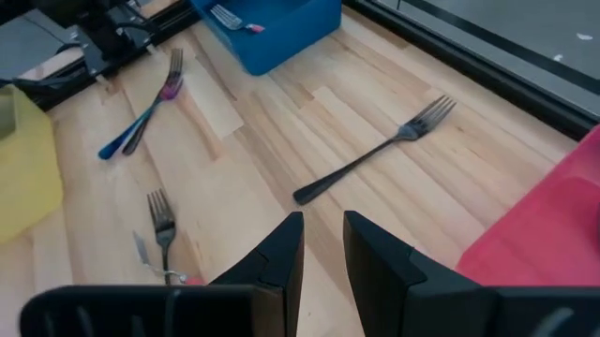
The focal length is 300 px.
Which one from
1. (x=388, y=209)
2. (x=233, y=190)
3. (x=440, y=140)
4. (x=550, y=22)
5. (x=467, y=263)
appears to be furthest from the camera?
(x=550, y=22)

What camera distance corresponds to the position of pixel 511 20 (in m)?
1.492

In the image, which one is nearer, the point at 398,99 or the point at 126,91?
the point at 398,99

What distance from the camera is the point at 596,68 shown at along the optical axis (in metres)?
1.239

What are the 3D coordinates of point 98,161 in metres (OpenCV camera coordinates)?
(-0.297, -0.015, 0.449)

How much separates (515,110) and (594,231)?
14.1 centimetres

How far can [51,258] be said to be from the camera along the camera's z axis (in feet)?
1.229

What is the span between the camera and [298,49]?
0.459 meters

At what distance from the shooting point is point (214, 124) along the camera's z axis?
0.429 meters

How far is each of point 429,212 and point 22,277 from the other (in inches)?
18.94

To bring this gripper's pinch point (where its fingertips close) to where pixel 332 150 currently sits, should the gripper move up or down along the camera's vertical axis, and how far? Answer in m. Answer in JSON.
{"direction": "up", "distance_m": 0.043}

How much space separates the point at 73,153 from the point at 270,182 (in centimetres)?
34.2

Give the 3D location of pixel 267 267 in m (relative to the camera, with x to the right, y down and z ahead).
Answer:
(-0.006, 0.020, 0.064)

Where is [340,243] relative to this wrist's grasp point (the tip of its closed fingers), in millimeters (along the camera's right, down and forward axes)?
(32, 53, 190)

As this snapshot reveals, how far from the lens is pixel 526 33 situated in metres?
1.426

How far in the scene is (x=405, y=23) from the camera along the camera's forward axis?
420 mm

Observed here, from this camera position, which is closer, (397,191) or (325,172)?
(397,191)

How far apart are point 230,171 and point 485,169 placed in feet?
0.931

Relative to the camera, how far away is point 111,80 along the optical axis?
557 millimetres

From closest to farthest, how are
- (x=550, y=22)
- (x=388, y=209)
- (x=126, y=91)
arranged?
(x=388, y=209)
(x=126, y=91)
(x=550, y=22)

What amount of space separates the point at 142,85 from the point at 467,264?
54.3 cm

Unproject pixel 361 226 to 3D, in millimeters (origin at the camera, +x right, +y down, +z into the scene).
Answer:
(19, 17, 93)

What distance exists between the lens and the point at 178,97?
48.1 cm

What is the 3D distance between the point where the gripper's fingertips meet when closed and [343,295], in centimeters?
19.2

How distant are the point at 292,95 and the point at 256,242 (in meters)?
0.212

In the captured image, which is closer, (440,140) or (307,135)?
(440,140)

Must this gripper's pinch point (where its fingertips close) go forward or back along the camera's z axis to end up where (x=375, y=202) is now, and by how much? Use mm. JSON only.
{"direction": "forward", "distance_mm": 204}
